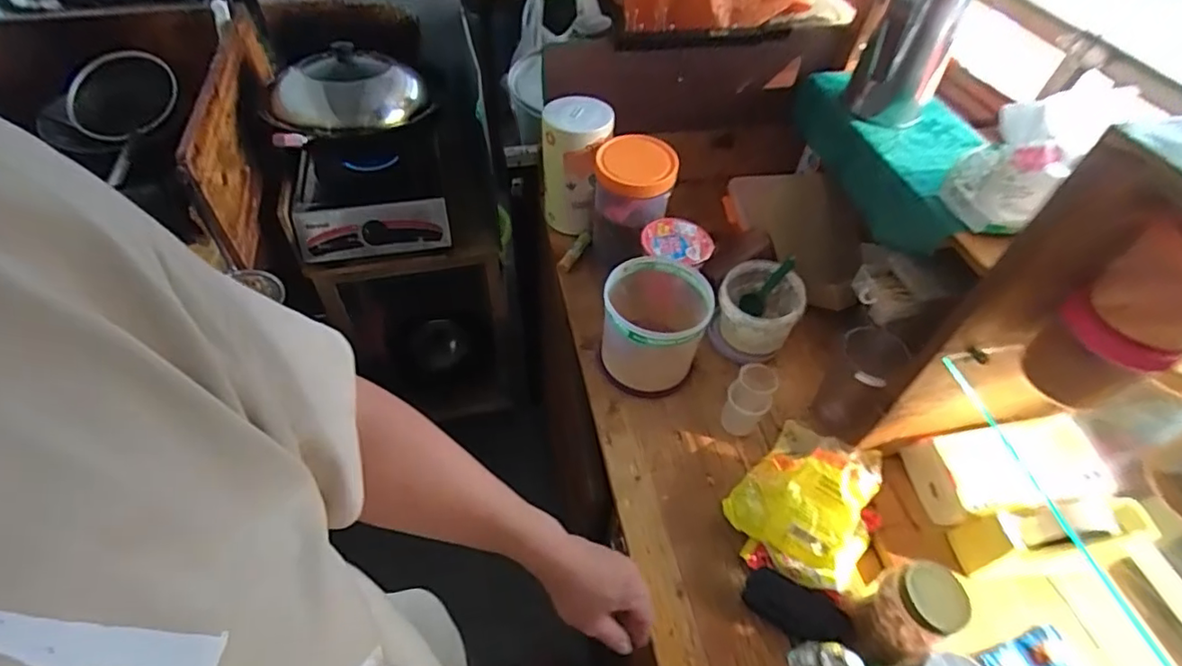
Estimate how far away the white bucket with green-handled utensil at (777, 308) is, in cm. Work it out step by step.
Endpoints: (756, 259), (756, 362)
True size ~ 15.2 cm
Apparent size = 362 - 259 = 103 px
Focal length ~ 570 px
Depth = focal length * true size / apparent size = 570 * 15.2 / 103 = 84.1 cm
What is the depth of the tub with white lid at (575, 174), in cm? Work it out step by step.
Endpoints: (578, 95), (575, 236)
True size ~ 24.0 cm
Apparent size = sqrt((578 - 575)**2 + (236 - 95)**2) = 141 px
Depth = focal length * true size / apparent size = 570 * 24.0 / 141 = 97.0 cm
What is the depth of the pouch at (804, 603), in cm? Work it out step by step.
Endpoints: (743, 588), (853, 636)
True size ~ 13.2 cm
Apparent size = sqrt((853 - 743)**2 + (636 - 588)**2) = 120 px
Depth = focal length * true size / apparent size = 570 * 13.2 / 120 = 62.7 cm
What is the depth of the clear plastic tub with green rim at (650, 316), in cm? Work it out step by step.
Endpoints: (657, 257), (657, 393)
True size ~ 19.2 cm
Apparent size = 393 - 257 = 136 px
Depth = focal length * true size / apparent size = 570 * 19.2 / 136 = 80.5 cm
